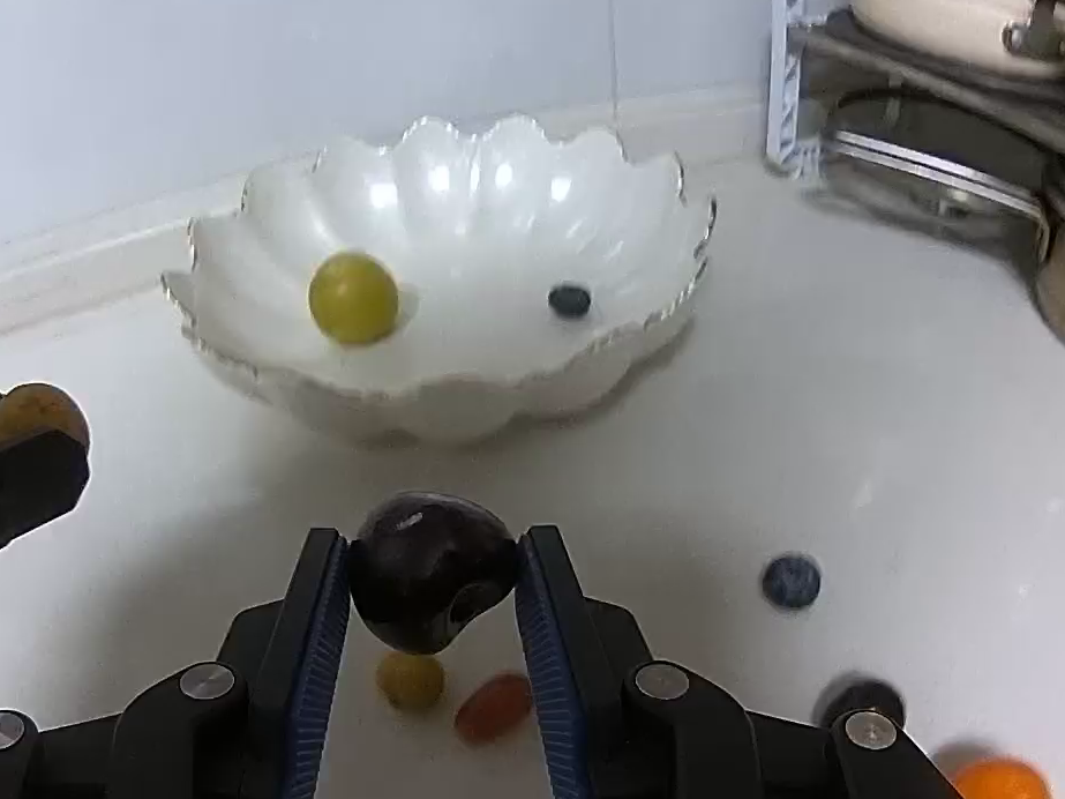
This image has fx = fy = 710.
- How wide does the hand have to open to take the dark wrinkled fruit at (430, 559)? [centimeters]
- roughly 2.8 centimeters
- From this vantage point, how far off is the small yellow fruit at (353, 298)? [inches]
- roughly 14.3 inches
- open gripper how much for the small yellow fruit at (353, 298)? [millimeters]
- roughly 47 millimeters
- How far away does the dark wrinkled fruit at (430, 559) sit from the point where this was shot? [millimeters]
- roughly 111 millimeters
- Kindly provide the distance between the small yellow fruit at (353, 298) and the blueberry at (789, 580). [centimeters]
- roughly 24.5 centimeters
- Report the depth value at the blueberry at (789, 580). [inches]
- roughly 8.8 inches
